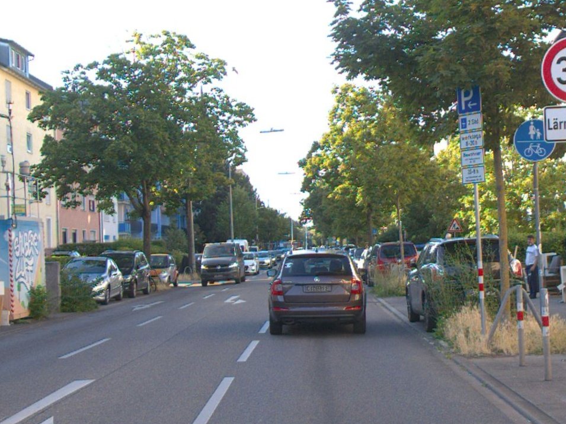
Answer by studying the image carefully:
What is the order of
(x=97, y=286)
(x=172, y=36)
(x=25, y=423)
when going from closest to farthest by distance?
1. (x=25, y=423)
2. (x=97, y=286)
3. (x=172, y=36)

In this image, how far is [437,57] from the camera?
12956 millimetres

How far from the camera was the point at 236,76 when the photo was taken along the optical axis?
42.1m

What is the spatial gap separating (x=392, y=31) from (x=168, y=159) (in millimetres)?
27803

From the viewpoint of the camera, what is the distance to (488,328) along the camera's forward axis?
14.0m

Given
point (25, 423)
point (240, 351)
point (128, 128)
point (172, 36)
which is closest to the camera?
point (25, 423)

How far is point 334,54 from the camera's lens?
16135 mm

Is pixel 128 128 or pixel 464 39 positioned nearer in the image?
pixel 464 39

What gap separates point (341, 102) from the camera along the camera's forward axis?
50.9m

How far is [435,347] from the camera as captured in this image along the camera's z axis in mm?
14217

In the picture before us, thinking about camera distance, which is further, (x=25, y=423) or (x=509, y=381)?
(x=509, y=381)

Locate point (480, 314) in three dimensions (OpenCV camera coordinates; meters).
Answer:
(2.93, 1.45, 14.05)

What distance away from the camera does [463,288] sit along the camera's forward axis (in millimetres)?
15898

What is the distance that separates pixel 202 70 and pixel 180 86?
4.20 feet

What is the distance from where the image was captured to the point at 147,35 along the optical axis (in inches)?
1656

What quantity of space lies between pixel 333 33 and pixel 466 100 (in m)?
2.20

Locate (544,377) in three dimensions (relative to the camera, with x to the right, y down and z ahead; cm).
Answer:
(285, 172, 1028)

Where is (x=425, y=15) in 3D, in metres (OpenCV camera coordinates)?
(2.38, -3.14, 15.96)

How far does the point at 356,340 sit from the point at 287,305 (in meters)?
1.27

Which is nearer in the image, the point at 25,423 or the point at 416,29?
the point at 25,423

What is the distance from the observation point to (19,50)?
64.0 meters

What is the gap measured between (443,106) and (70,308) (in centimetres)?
1596

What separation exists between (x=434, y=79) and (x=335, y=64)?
3398 mm
